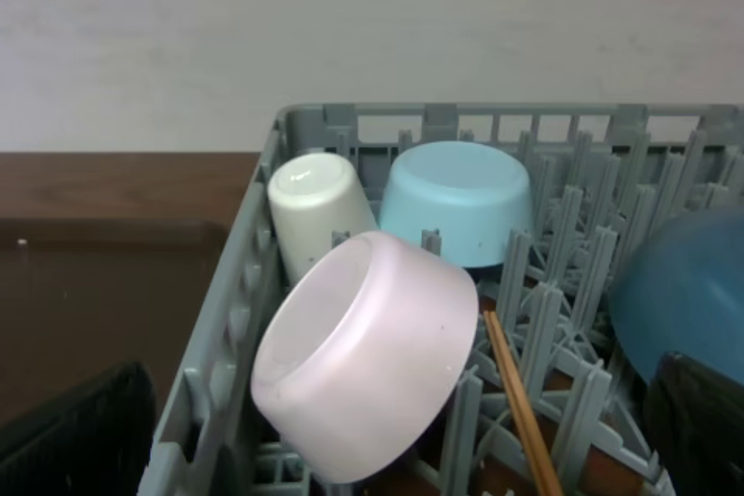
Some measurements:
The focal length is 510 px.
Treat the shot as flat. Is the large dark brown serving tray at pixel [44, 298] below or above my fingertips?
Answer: above
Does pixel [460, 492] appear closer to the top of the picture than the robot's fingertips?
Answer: no
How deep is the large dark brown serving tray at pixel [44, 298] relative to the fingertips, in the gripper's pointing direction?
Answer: 23.8 centimetres
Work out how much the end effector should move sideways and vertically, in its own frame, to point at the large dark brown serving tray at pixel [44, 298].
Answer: left by 26.0 centimetres, then down by 13.8 centimetres
